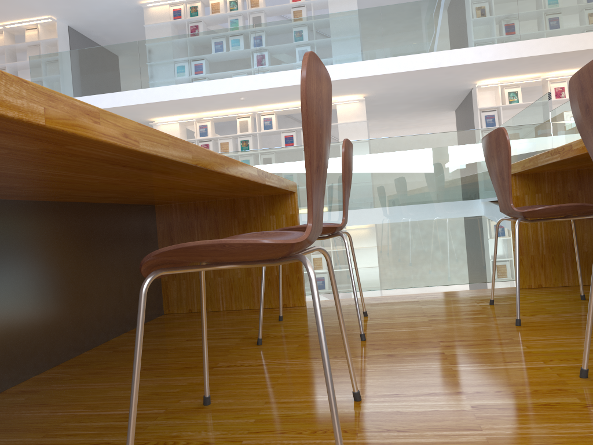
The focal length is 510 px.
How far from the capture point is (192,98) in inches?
300

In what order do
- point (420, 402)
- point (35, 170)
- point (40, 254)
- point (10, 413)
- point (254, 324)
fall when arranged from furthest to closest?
point (254, 324), point (40, 254), point (10, 413), point (420, 402), point (35, 170)

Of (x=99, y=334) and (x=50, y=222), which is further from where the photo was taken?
(x=99, y=334)

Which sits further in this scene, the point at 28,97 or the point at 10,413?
the point at 10,413

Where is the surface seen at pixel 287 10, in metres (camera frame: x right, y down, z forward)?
(-0.15, -3.59, 8.72)

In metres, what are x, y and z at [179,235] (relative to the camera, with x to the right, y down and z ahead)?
(-0.59, 0.07, 2.59)

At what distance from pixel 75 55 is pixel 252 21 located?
9.44 feet

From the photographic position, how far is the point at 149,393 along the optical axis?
135 centimetres

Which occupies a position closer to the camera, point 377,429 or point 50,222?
point 377,429

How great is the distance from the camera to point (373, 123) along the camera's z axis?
433 inches

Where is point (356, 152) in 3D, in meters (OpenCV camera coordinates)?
(0.30, -0.36, 2.60)

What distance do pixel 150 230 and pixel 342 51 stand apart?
5558mm

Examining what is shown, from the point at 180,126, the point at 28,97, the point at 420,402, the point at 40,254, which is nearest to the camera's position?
the point at 28,97

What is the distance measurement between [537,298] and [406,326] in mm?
728

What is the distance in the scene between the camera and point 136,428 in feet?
3.67

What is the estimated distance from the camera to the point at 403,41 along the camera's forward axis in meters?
7.18

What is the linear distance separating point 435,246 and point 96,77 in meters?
6.93

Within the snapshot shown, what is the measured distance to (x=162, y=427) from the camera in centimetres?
111

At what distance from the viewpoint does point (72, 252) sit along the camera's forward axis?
1.87 m

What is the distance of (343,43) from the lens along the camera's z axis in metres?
7.31

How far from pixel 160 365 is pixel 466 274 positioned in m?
1.60

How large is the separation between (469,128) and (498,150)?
7.60 m

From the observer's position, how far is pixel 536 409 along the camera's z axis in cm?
104
